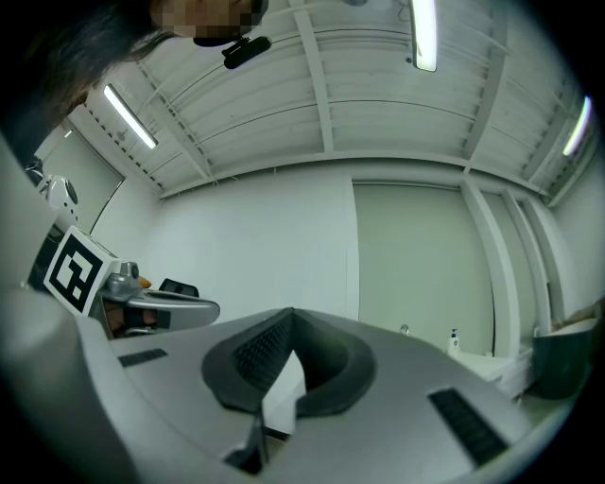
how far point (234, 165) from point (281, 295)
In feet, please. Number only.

5.7

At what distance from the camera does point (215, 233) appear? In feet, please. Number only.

4.8

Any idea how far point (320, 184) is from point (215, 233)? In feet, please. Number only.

4.2

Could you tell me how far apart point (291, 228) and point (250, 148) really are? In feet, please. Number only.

3.9

